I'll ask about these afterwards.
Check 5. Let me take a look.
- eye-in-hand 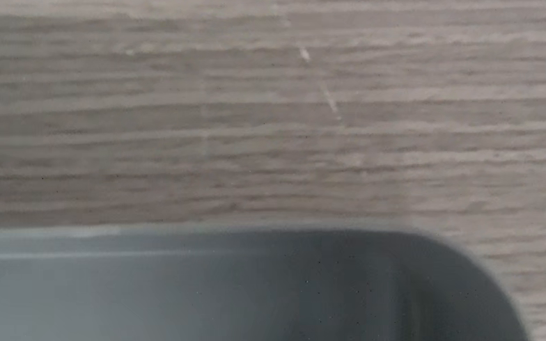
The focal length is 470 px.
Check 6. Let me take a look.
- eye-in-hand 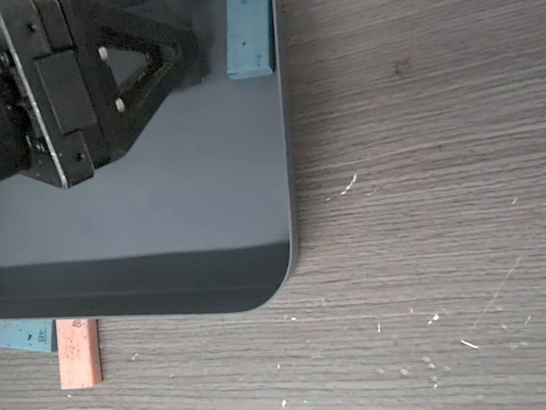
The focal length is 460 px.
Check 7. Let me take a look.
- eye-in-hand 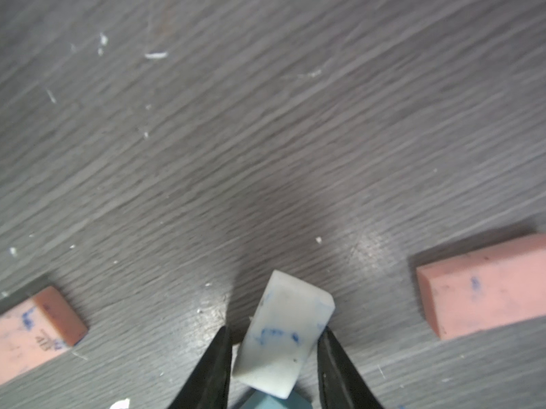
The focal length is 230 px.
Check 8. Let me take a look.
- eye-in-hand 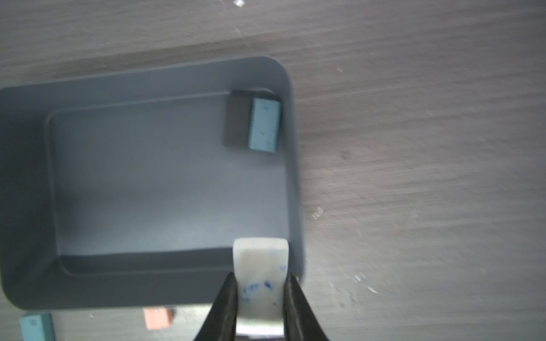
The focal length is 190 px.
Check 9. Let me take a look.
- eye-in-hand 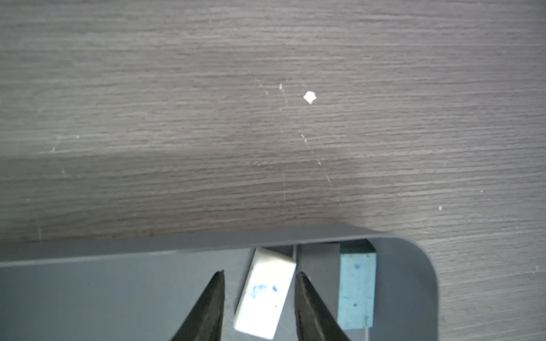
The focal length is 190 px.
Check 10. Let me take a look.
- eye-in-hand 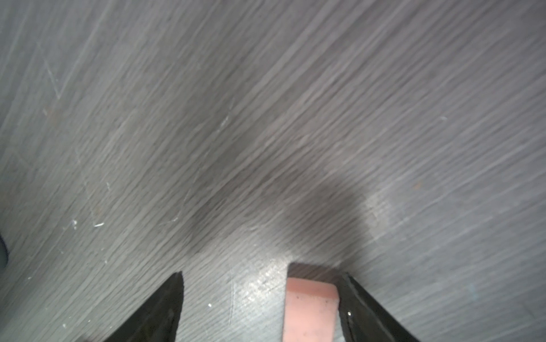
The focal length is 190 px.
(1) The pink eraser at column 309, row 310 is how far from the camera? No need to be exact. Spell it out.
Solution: Nine centimetres
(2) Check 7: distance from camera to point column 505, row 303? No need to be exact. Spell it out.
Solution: Seven centimetres
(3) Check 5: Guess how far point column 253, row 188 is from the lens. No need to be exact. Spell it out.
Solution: Eleven centimetres
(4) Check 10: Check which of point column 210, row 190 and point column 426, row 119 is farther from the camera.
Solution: Point column 210, row 190
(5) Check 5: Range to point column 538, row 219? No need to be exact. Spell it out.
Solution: Eleven centimetres
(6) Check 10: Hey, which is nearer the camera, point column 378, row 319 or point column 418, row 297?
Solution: Point column 378, row 319
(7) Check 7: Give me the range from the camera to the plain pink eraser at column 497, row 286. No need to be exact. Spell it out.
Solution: Seven centimetres
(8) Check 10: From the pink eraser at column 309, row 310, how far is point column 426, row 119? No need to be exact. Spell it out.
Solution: Nine centimetres
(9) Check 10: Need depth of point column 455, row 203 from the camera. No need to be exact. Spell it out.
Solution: Eight centimetres
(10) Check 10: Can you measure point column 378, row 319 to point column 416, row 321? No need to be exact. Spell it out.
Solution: Five centimetres
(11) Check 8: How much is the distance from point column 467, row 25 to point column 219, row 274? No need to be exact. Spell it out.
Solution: Thirty-two centimetres
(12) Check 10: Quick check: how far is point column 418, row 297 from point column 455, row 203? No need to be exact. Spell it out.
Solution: Four centimetres
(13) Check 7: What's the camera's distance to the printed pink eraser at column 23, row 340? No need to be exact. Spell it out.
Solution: Ten centimetres
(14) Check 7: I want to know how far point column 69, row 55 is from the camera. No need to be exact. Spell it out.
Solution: Eight centimetres
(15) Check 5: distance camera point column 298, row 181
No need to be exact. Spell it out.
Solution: Eleven centimetres
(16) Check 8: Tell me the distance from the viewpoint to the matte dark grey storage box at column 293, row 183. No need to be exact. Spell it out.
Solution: Eighteen centimetres
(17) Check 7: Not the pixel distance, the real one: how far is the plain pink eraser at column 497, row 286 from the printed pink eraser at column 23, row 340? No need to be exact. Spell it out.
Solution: Eighteen centimetres
